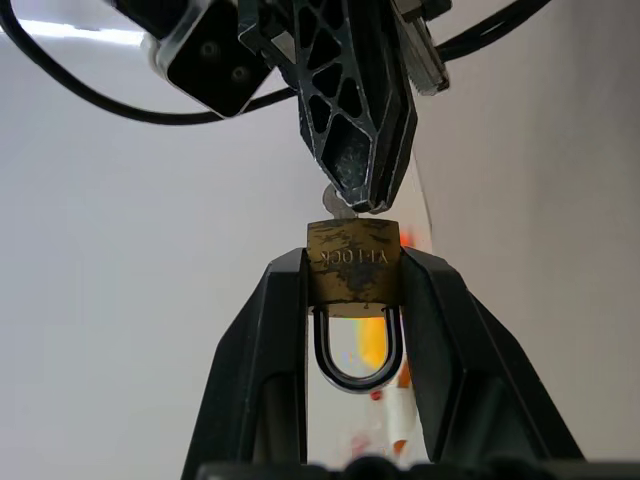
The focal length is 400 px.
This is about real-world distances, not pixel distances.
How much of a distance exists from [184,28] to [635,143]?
0.634 feet

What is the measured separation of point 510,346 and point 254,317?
4.4 cm

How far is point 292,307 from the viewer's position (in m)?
0.072

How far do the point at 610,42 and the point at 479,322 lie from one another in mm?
195

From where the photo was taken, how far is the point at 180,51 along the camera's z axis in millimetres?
158

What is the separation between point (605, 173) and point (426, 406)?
0.548 ft

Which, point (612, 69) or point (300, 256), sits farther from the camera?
point (612, 69)

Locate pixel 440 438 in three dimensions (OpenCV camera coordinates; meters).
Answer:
(0.021, 0.035, 0.069)

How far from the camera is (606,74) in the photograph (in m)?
0.185

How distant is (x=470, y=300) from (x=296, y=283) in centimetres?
3.3

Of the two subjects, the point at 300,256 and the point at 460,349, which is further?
the point at 300,256

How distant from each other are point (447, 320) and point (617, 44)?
7.62 inches

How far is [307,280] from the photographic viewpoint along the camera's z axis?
3.59 inches

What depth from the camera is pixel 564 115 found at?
214 millimetres

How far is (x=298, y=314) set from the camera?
2.77 inches

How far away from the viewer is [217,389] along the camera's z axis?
6.2 centimetres

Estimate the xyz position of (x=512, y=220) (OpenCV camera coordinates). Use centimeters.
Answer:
(12.7, -1.4, 25.9)

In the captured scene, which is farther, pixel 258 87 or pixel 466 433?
pixel 258 87

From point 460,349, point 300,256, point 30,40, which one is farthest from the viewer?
point 30,40

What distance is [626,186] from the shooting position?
16.9 cm

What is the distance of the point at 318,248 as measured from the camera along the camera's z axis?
96 millimetres

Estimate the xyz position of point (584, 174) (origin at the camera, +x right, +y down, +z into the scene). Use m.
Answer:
(0.132, -0.034, 0.195)

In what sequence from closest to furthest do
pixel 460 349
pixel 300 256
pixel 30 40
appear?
pixel 460 349
pixel 300 256
pixel 30 40
